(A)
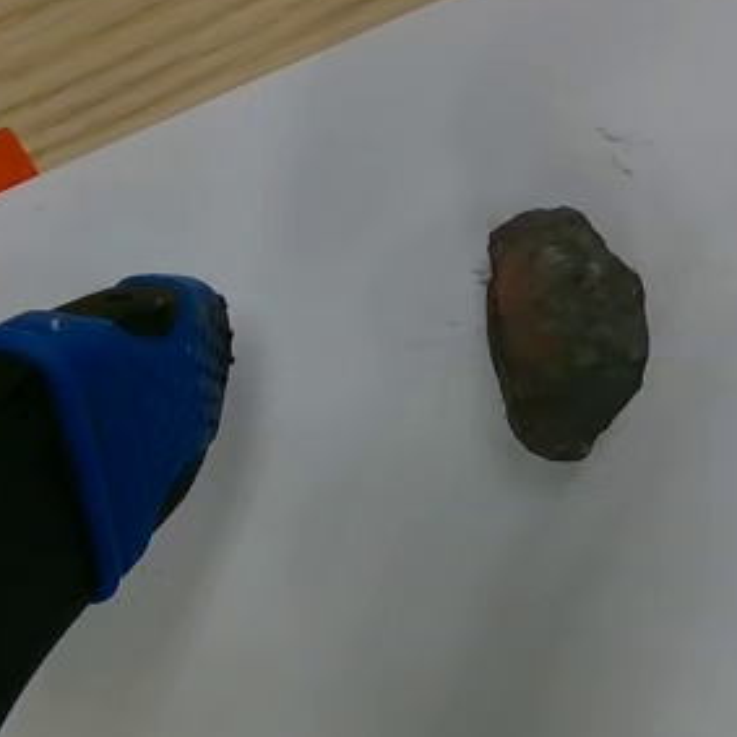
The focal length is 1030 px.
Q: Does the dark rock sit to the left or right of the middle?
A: right
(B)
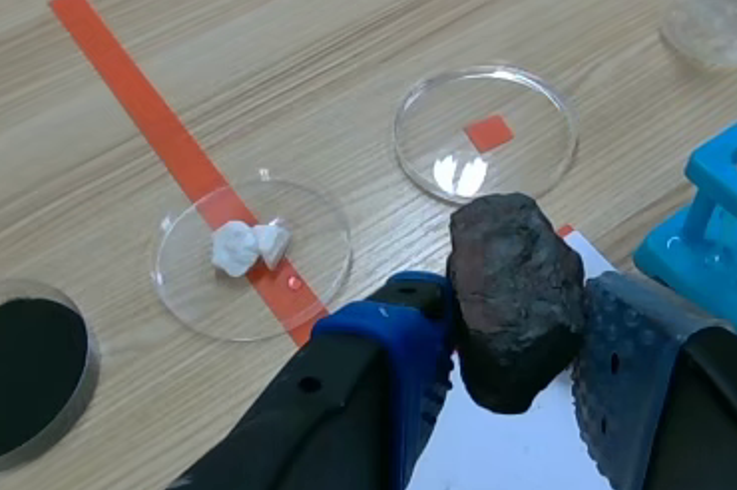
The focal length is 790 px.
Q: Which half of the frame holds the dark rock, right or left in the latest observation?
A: right
